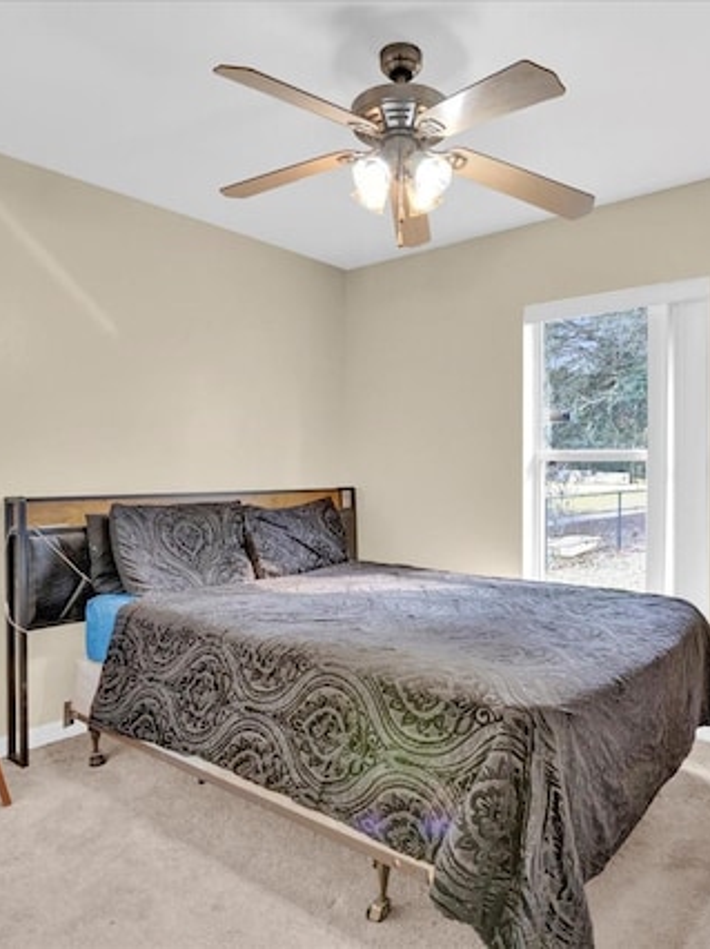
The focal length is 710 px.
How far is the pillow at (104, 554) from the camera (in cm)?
311.3
